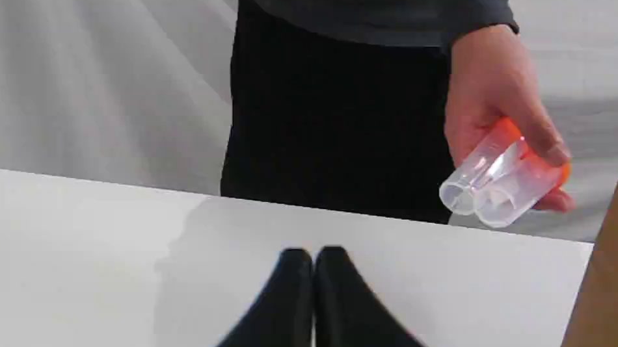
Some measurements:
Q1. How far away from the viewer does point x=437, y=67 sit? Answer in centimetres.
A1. Approx. 72.3 centimetres

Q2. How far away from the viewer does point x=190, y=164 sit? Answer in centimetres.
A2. Approx. 109.4 centimetres

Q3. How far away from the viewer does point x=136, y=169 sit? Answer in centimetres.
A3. Approx. 108.4 centimetres

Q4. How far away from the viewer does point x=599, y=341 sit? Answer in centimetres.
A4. Approx. 36.3 centimetres

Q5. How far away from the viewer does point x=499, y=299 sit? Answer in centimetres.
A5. Approx. 57.7 centimetres

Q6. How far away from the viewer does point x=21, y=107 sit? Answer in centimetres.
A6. Approx. 104.8 centimetres

